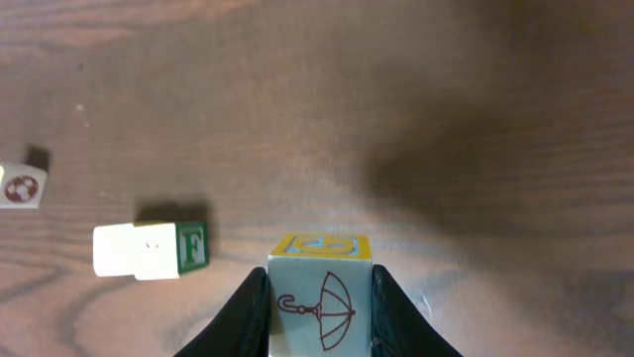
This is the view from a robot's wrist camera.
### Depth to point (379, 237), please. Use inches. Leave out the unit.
7.1

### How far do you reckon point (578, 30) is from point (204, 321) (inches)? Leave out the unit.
10.6

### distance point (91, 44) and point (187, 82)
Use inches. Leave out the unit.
4.1

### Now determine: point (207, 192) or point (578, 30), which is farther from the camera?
point (207, 192)

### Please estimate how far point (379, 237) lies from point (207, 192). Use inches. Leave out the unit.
4.6

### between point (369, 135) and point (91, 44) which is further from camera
point (91, 44)

